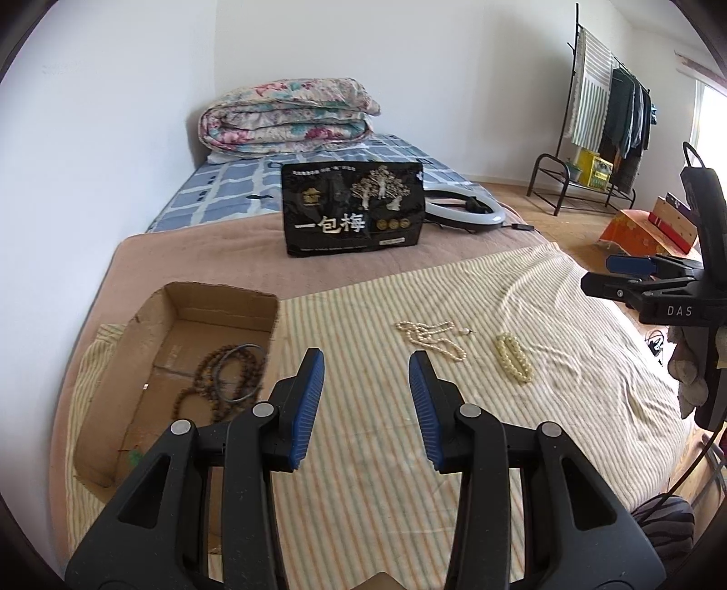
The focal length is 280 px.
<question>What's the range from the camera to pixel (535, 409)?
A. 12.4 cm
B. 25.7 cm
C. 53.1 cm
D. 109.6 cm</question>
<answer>B</answer>
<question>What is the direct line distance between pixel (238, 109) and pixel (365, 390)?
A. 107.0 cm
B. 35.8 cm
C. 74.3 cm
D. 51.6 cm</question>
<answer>A</answer>
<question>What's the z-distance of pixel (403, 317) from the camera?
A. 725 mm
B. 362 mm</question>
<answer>B</answer>
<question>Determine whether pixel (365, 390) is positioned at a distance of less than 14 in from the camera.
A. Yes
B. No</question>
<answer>A</answer>
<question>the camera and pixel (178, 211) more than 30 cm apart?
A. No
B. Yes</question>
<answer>B</answer>
